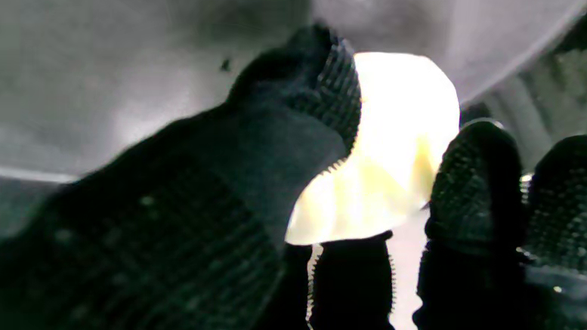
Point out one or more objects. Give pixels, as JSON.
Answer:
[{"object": "pale dumpling", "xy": [390, 154]}]

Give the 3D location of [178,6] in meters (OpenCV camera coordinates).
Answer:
(-0.023, -0.032, 0.088)

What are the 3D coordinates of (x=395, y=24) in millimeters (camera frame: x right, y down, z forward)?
(26, -35, 104)

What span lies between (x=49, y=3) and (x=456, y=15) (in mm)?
89

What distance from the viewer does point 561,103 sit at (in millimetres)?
133

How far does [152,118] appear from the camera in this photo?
0.130 m

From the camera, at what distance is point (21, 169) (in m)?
0.138

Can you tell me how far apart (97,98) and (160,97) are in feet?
0.052

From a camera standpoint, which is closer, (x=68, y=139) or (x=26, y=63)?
(x=26, y=63)

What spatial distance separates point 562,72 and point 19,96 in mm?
154

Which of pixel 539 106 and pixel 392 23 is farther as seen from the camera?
pixel 539 106

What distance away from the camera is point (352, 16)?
9.9cm

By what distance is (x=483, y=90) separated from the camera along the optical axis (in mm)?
149

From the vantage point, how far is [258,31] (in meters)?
0.099

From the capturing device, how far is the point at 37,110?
11.5cm

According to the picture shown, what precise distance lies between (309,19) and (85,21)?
4.6 cm

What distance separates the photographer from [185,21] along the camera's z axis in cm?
9.2
